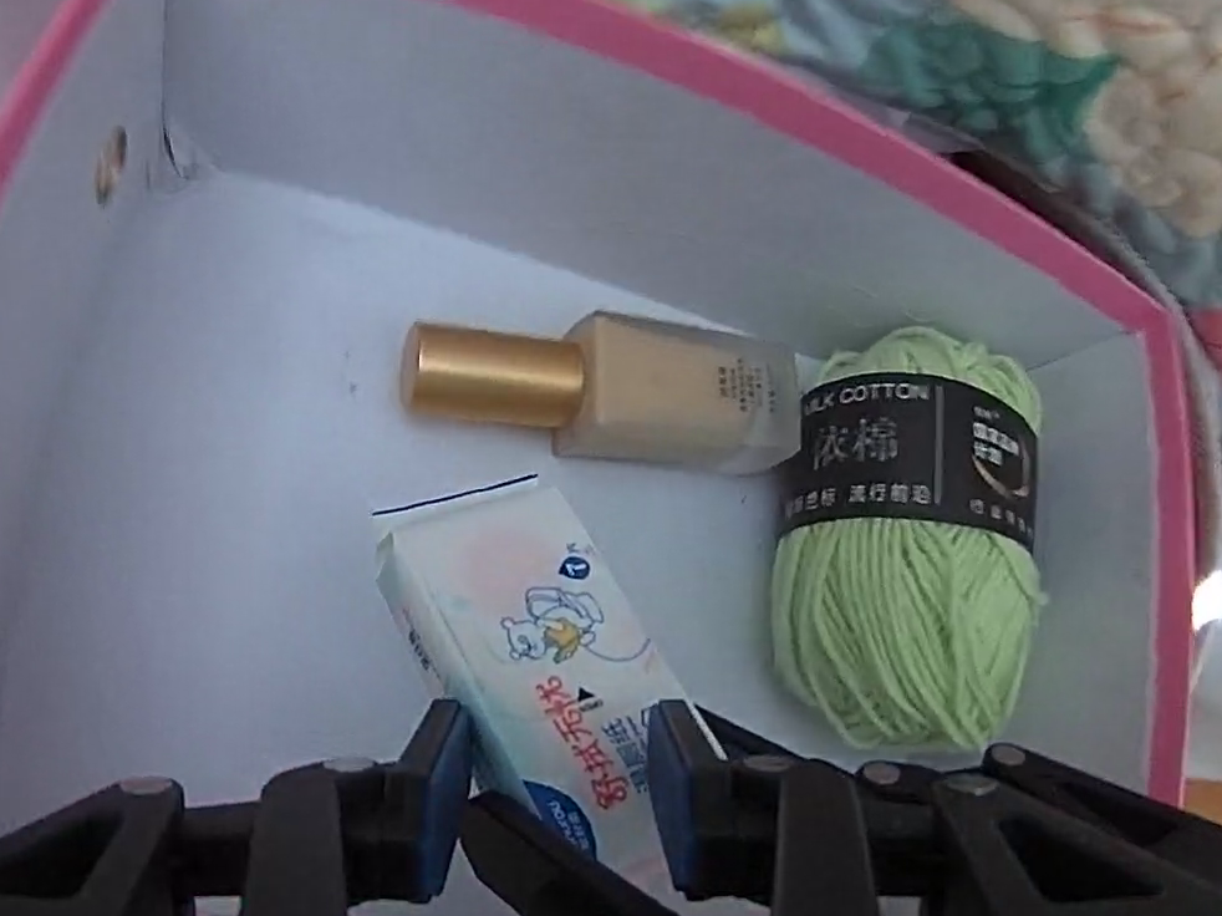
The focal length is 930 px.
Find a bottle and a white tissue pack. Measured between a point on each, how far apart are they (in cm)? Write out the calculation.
Bottle: pixel (626, 391), depth ≈ 24.3 cm
White tissue pack: pixel (517, 621), depth ≈ 16.6 cm
Offset across the image ≈ 5.7 cm
Depth offset = 24.3 - 16.6 = 7.7 cm
Distance = √(offset across the image² + depth offset²) = √(5.7² + 7.7²) = 9.6 cm
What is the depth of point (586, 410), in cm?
24.5
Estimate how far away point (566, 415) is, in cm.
24.8
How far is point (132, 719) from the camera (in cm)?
20.9
